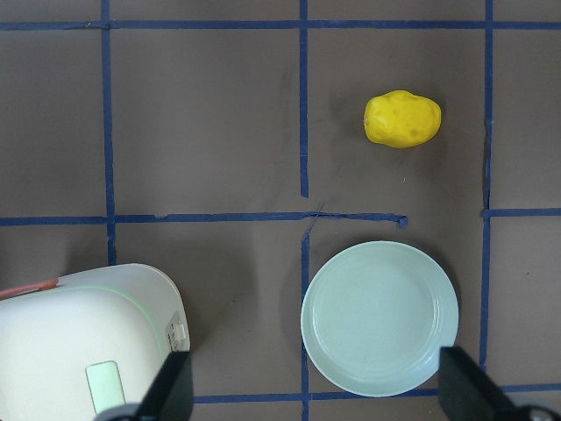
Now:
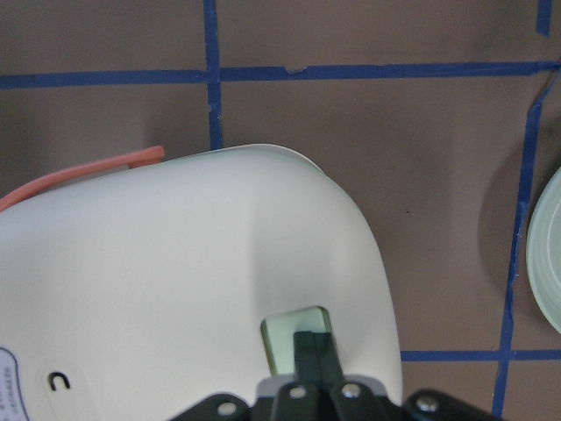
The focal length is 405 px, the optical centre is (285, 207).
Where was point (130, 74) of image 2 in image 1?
[59, 218]
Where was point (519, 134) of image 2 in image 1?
[297, 253]
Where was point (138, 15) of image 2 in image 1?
[65, 185]
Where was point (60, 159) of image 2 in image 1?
[11, 269]
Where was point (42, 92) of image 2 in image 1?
[3, 229]
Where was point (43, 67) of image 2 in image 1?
[4, 214]
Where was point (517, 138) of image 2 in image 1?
[296, 255]
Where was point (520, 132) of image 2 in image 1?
[298, 252]
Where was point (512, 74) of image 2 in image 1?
[289, 219]
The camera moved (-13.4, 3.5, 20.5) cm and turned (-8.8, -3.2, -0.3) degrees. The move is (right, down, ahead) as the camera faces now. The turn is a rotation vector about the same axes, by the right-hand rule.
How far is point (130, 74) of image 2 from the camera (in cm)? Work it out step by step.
Same point in image 1: (59, 218)
Lens distortion: small
With the camera's turn undone = (59, 218) rotated by (8.8, 3.2, 0.3) degrees = (86, 155)
Disparity in y = 155 − 74 = 81 px
Pixels from centre = 155 − 207 = -52 px
Depth = (focal length × move down − pixels from centre × move ahead) / disparity = (405 × 3.5 − (-52) × 20.5) / 81 = (1417.5 − (-1066)) / 81 = 2483.5 / 81 = 30.7 cm
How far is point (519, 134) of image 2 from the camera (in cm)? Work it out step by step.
Same point in image 1: (297, 253)
Lens distortion: small
With the camera's turn undone = (297, 253) rotated by (8.8, 3.2, 0.3) degrees = (320, 191)
Disparity in x = 320 − 519 = -199 px
Pixels from centre = 320 − 285 = 35 px
Depth = (focal length × move right − pixels from centre × move ahead) / disparity = (405 × (-13.4) − 35 × 20.5) / (-199) = (-5427 − 717.5) / (-199) = -6144.5 / (-199) = 30.9 cm
